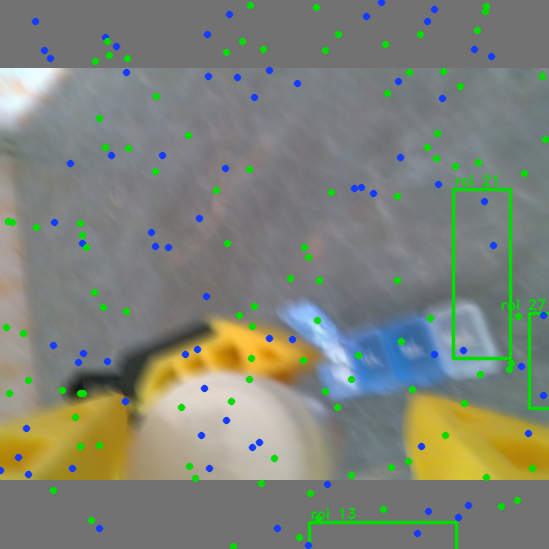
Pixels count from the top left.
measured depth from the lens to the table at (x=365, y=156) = 0.284 m.
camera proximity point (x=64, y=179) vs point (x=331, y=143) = Point (x=331, y=143).
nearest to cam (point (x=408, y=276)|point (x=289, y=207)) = Point (x=408, y=276).
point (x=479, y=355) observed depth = 0.224 m.
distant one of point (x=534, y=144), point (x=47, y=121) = Point (x=47, y=121).
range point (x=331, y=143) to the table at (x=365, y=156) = 0.031 m.
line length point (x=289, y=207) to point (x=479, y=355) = 0.176 m.
